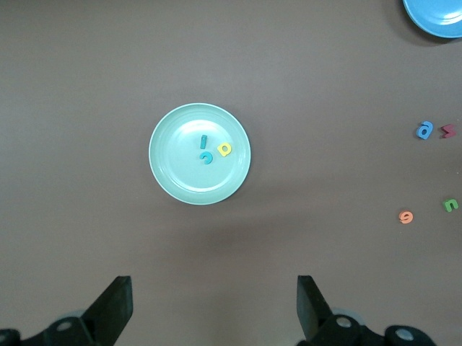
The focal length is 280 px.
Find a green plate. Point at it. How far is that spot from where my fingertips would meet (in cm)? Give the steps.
Where the fingertips would meet: pixel (215, 281), depth ≈ 16.4 cm
Green plate: pixel (199, 145), depth ≈ 55.7 cm
Ahead = object depth − fingertip depth = 55.7 − 16.4 = 39.3 cm
Right of the fingertips ≈ -5.7 cm
Down from the fingertips ≈ -12.2 cm
Distance = √(ahead² + right² + down²) = √(39.3² + (-5.7)² + (-12.2)²) = 41.5 cm
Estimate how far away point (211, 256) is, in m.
0.599
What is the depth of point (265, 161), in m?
0.568
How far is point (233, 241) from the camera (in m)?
0.594
